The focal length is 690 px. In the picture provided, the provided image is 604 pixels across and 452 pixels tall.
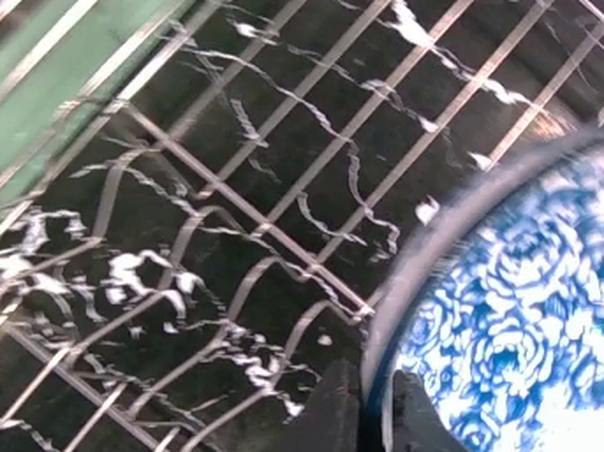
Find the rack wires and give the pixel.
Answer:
(178, 178)

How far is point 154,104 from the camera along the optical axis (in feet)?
1.175

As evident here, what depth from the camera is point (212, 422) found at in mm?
335

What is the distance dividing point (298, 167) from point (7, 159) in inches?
5.12

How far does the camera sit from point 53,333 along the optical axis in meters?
0.342

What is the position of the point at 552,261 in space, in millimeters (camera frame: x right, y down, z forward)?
(61, 8, 163)

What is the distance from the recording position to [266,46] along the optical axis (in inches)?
14.31

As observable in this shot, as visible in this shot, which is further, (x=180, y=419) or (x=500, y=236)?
(x=180, y=419)

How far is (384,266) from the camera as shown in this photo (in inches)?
13.63

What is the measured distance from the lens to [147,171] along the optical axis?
1.160ft

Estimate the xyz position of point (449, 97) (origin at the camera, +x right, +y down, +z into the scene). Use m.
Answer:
(0.078, -0.067, 0.360)

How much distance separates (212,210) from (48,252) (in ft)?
0.263

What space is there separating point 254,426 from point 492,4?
9.95 inches

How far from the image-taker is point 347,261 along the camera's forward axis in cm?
34.7

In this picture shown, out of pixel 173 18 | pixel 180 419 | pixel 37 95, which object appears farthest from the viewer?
pixel 173 18

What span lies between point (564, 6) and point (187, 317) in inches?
10.18

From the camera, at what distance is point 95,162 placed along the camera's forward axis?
1.162 feet

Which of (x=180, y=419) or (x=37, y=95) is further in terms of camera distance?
(x=180, y=419)
